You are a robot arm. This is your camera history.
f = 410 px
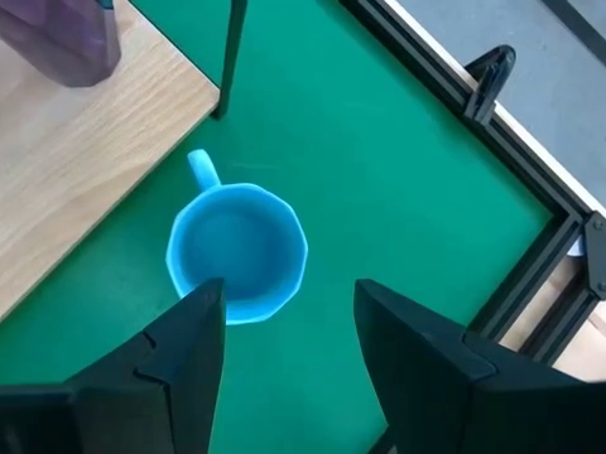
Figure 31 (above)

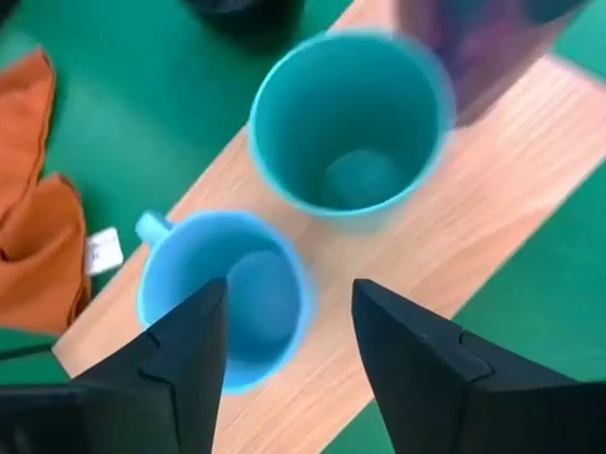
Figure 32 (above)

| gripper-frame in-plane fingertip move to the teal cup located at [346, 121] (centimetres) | right: 3.7 / up: 3.0 |
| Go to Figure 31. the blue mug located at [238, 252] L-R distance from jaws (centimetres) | left: 3.2 |
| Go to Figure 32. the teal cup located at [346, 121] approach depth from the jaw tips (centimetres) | 14.6 |
